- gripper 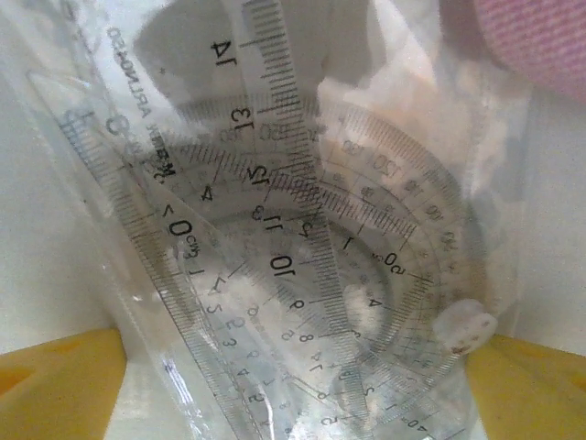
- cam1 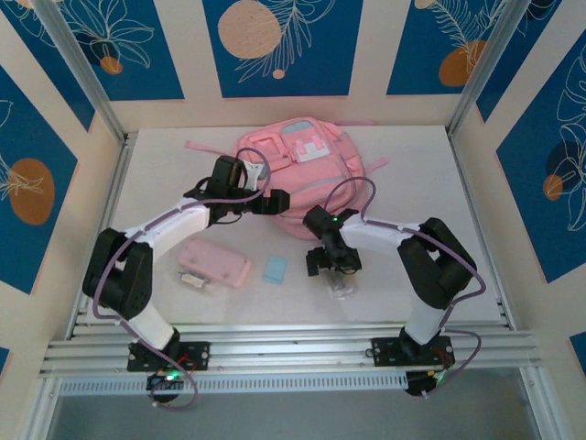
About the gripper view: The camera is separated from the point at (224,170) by 6.9 centimetres.
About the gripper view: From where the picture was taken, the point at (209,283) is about 7.8 centimetres away.
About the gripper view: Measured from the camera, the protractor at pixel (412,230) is 7.4 centimetres away.
